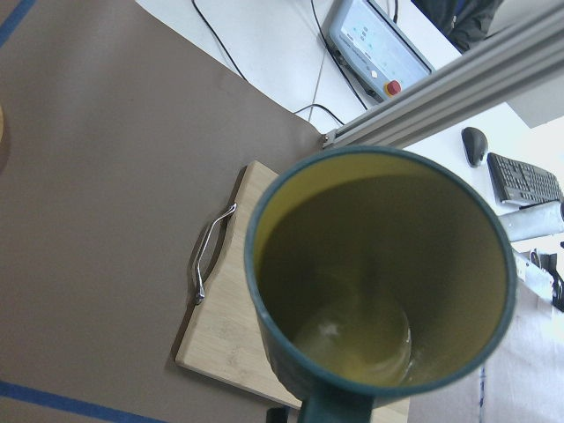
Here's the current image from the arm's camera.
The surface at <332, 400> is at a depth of ten centimetres.
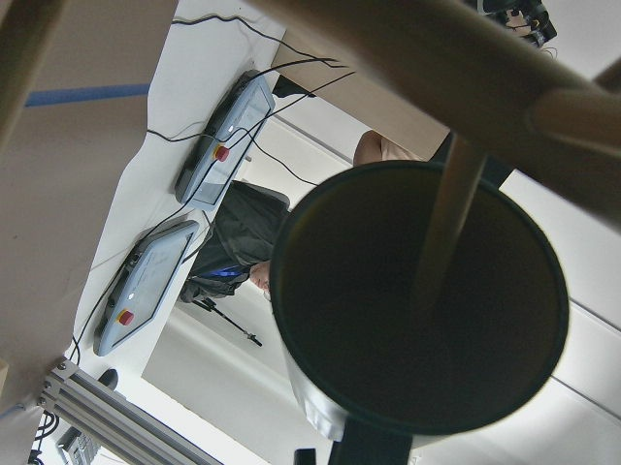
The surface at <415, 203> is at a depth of fourteen centimetres.
